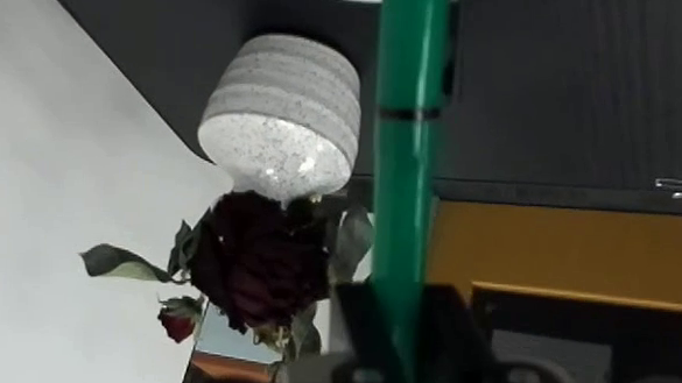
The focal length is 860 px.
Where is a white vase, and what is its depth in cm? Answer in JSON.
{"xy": [282, 110], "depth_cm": 37.4}
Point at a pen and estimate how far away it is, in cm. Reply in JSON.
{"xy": [410, 35], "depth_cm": 14.2}
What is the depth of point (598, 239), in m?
2.200
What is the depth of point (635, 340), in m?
2.138
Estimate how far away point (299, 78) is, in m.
0.380
